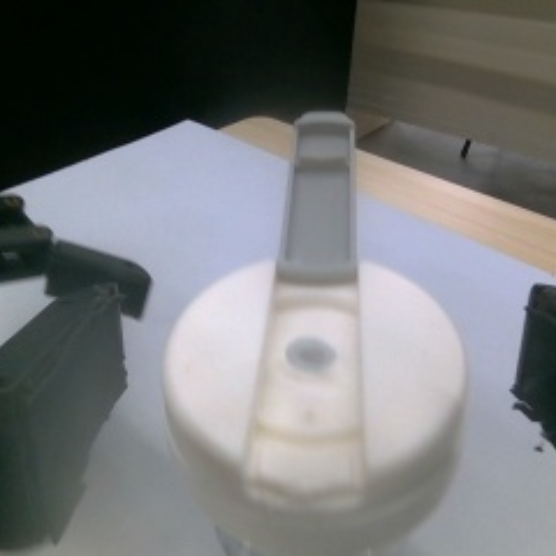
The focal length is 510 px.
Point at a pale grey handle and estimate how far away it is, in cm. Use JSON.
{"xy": [318, 253], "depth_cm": 16.3}
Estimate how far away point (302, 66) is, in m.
1.133
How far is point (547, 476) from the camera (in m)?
0.219
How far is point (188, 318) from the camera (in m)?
0.139
